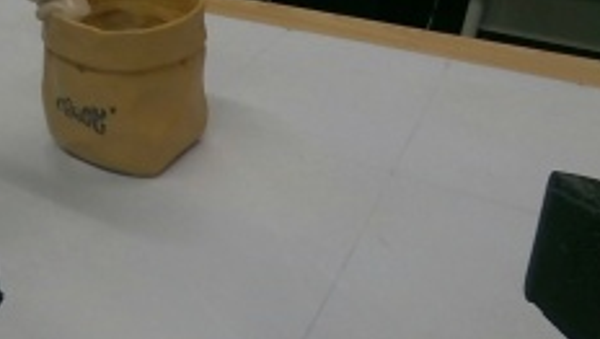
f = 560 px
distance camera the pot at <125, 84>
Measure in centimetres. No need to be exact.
24 centimeters
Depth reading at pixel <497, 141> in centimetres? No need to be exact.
32 centimeters
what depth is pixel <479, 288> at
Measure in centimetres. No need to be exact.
23 centimeters
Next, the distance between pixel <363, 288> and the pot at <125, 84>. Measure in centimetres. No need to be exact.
13 centimeters
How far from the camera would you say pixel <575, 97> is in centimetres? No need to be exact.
37 centimeters
